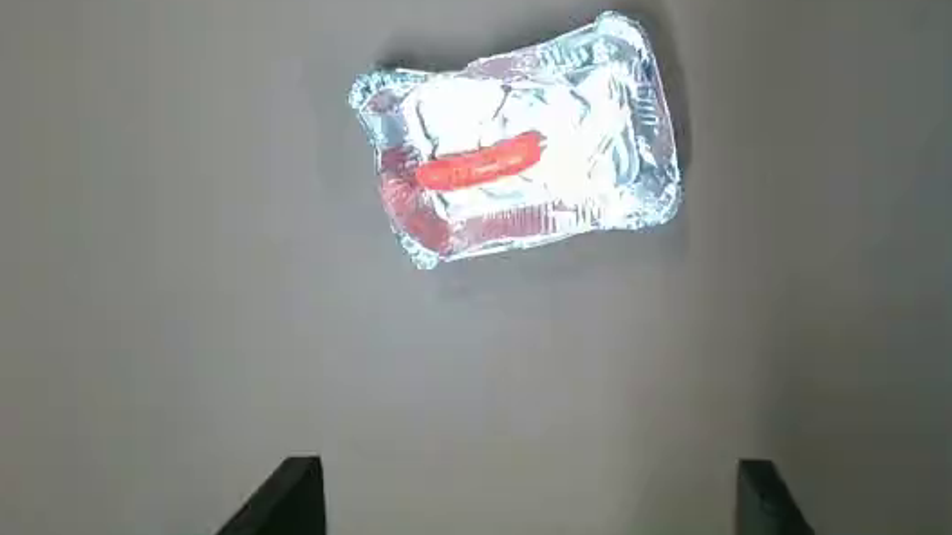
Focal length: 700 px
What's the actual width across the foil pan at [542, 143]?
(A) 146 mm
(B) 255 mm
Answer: A
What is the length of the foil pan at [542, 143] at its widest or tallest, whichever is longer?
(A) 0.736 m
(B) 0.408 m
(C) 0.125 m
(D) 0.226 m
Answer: D
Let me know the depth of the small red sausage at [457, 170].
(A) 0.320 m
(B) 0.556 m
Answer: B
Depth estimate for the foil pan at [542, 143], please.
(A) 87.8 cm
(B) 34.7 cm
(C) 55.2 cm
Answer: C
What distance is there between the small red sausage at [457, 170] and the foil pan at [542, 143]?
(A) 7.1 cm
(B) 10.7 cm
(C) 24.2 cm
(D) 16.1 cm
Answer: A
